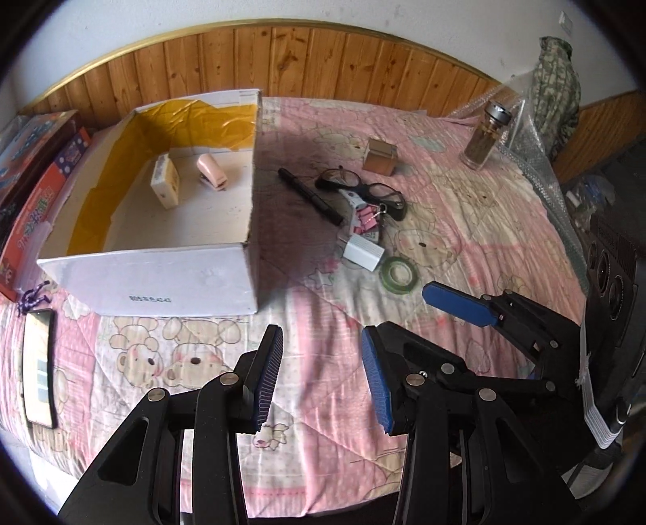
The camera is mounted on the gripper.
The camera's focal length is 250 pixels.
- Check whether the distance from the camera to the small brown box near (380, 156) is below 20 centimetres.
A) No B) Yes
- A)
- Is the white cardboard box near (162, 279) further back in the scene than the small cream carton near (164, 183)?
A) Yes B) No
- B)
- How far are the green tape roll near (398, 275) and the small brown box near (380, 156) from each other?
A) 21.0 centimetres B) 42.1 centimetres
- A)
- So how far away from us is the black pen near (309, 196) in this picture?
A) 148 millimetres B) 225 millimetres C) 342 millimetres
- C)
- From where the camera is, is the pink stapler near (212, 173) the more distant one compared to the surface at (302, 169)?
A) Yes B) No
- B)
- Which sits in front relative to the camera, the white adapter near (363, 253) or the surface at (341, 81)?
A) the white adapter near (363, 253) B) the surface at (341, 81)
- A)
